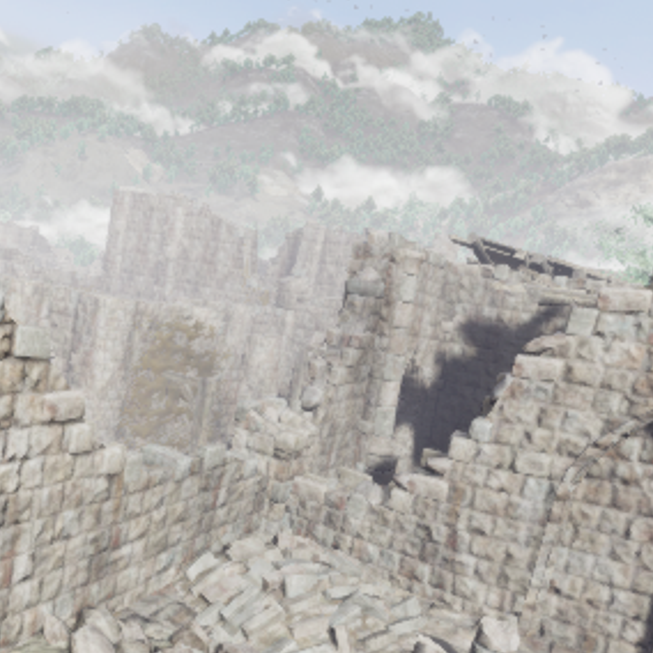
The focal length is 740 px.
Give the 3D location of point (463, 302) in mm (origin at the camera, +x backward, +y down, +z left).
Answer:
(-24079, -648, -4017)

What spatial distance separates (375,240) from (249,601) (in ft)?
34.5

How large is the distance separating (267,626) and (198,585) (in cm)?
149

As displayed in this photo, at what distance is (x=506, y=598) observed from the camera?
13376 mm

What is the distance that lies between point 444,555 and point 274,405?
4.72m

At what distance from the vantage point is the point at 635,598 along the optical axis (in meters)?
12.8

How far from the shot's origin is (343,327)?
715 inches

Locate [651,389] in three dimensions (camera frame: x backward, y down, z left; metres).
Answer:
(-12.80, 1.07, -5.01)

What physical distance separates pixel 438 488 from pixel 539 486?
1686 mm

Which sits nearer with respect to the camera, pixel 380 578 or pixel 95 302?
pixel 380 578

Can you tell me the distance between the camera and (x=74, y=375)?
75.7 ft

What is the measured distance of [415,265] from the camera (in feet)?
62.3

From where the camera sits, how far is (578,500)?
1329 centimetres

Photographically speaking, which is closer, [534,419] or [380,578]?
[534,419]

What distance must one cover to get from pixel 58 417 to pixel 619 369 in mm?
9032

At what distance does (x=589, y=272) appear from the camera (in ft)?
76.7

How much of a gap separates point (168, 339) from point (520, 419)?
49.9 ft

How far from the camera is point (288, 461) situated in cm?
1485

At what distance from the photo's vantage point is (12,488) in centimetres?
823

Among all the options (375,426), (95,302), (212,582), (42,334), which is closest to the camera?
(42,334)

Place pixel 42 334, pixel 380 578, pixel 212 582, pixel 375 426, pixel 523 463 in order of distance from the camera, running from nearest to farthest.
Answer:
pixel 42 334 < pixel 212 582 < pixel 523 463 < pixel 380 578 < pixel 375 426

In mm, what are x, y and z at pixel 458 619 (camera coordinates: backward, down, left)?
(-13328, 5215, -2231)

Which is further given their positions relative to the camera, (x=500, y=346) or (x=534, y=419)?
(x=500, y=346)
